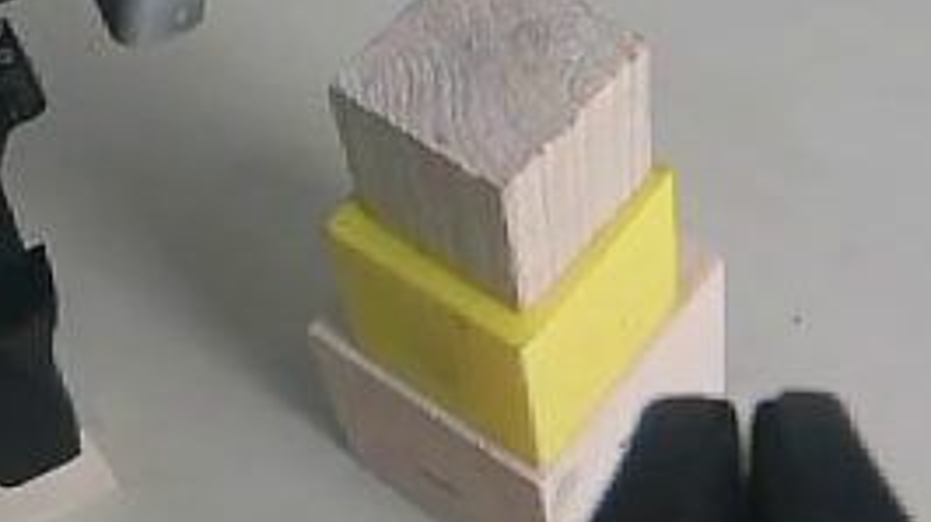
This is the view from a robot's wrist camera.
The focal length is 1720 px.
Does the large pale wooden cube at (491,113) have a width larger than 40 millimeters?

yes

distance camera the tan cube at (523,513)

About 457 millimeters from the camera.

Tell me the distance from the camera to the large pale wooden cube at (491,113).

Estimated at 361 millimeters.

